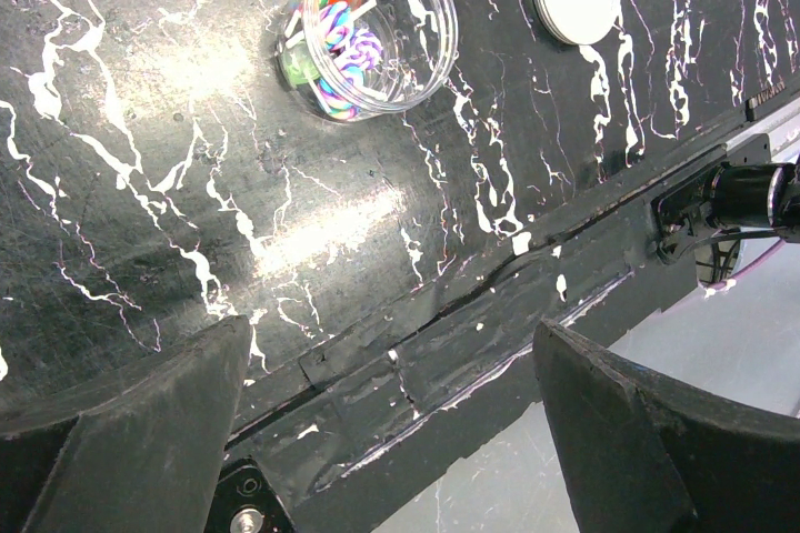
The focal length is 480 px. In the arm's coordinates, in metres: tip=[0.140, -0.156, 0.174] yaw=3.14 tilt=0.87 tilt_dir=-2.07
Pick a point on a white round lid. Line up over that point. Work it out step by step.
White round lid: pixel (583, 28)
Going straight down, the gripper lands at: (261, 267)
Offset right in the picture ~ 0.252 m
Offset up in the picture ~ 0.173 m
Picture right, in the arm's axes = (cos(yaw), sin(yaw)) = (cos(3.14), sin(3.14)) = (-1.000, 0.002)
Picture up, in the arm's axes = (-sin(yaw), cos(yaw)) = (-0.002, -1.000)
Move = offset right * picture right + offset up * picture up = 0.252 * (-1.000, 0.002) + 0.173 * (-0.002, -1.000) = (-0.252, -0.172) m
Target = tip + move = (0.140, -0.156) + (-0.252, -0.172) = (-0.112, -0.328) m
Distance to move = sqrt((-0.252)**2 + (-0.172)**2) = 0.305 m
Lined up to begin with (within 0.02 m)? 0.305 >= 0.02, so no
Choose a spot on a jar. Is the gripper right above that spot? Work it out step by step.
Jar: pixel (368, 50)
Going straight down, the gripper lands at: (261, 267)
Offset right in the picture ~ 0.064 m
Offset up in the picture ~ 0.128 m
Picture right, in the arm's axes = (cos(yaw), sin(yaw)) = (cos(3.14), sin(3.14)) = (-1.000, 0.002)
Picture up, in the arm's axes = (-sin(yaw), cos(yaw)) = (-0.002, -1.000)
Move = offset right * picture right + offset up * picture up = 0.064 * (-1.000, 0.002) + 0.128 * (-0.002, -1.000) = (-0.064, -0.128) m
Target = tip + move = (0.140, -0.156) + (-0.064, -0.128) = (0.076, -0.284) m
Distance to move = sqrt((-0.064)**2 + (-0.128)**2) = 0.143 m
Lined up (within 0.02 m)? 0.143 >= 0.02, so no
